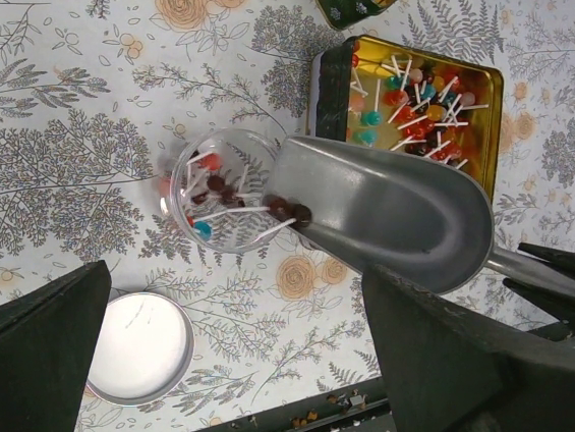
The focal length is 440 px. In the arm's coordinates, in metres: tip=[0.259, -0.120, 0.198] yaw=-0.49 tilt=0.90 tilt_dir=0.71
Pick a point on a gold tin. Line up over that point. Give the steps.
Gold tin: at (333, 121)
Going straight down, the gripper lands at: (128, 231)
Offset right in the image ≈ 0.149 m
Offset up in the image ≈ 0.085 m
Image right, in the arm's axes = (cos(yaw), sin(yaw)) = (cos(-0.49), sin(-0.49)) = (0.882, -0.471)
Image up, in the arm's axes = (-sin(yaw), cos(yaw)) = (0.471, 0.882)
Move = offset right × image right + offset up × image up = 0.149 × (0.882, -0.471) + 0.085 × (0.471, 0.882) = (0.171, 0.005) m
New position = tip + move = (0.259, -0.120) + (0.171, 0.005) = (0.430, -0.115) m
Length of the move = √(0.171² + 0.005²) = 0.171 m
Lined up before the move (within 0.02 m)? 0.171 ≥ 0.02, so no
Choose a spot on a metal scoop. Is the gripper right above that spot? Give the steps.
Metal scoop: at (402, 218)
Going straight down, the gripper lands at: (128, 231)
Offset right in the image ≈ 0.150 m
Offset up in the image ≈ 0.013 m
Image right, in the arm's axes = (cos(yaw), sin(yaw)) = (cos(-0.49), sin(-0.49)) = (0.882, -0.471)
Image up, in the arm's axes = (-sin(yaw), cos(yaw)) = (0.471, 0.882)
Move = offset right × image right + offset up × image up = 0.150 × (0.882, -0.471) + 0.013 × (0.471, 0.882) = (0.138, -0.059) m
New position = tip + move = (0.259, -0.120) + (0.138, -0.059) = (0.397, -0.179) m
Length of the move = √(0.138² + (-0.059)²) = 0.150 m
Lined up (within 0.02 m)? 0.150 ≥ 0.02, so no
